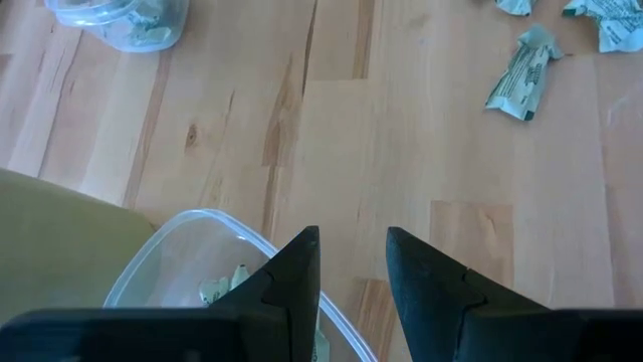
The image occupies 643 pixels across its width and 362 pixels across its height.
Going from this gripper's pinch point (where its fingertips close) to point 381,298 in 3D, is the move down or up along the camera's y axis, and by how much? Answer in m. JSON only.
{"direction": "down", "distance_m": 0.045}

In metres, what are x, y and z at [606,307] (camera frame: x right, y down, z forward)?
(0.138, 0.060, 0.158)

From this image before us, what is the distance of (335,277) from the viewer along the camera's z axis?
7.50 inches

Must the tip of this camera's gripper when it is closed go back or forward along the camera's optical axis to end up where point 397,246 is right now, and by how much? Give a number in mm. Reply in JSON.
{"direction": "back", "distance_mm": 19}

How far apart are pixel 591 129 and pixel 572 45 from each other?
2.10 inches

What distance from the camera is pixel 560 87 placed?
0.186 m

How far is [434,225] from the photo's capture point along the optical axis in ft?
0.605

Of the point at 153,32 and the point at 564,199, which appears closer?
the point at 564,199

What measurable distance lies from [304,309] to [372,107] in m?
0.163

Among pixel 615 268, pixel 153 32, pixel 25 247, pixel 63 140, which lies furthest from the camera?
pixel 63 140

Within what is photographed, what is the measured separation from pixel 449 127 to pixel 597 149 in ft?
0.252

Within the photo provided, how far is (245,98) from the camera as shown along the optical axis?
23.8 centimetres

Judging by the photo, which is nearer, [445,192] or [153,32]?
[445,192]

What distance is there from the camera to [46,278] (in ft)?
0.481

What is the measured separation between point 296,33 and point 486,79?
5.36 inches

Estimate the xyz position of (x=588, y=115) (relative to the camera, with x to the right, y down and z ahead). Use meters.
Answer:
(0.147, -0.038, 0.179)

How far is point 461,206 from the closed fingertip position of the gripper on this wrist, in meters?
0.100

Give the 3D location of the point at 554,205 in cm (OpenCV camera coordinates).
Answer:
(12.3, 1.1, 17.2)

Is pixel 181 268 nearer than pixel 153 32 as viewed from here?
Yes

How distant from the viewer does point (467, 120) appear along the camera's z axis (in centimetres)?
19.5

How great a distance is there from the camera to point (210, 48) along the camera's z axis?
25.8 centimetres

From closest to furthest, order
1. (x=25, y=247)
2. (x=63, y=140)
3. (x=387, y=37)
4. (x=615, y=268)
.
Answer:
(x=25, y=247) → (x=615, y=268) → (x=387, y=37) → (x=63, y=140)

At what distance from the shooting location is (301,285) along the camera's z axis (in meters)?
0.068

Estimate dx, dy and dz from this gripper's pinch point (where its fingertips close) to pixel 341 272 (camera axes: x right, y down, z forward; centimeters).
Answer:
(0.0, 3.2, 8.1)

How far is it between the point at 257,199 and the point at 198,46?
5.60 inches

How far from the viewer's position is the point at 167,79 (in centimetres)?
26.1

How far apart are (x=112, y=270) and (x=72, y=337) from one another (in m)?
0.176
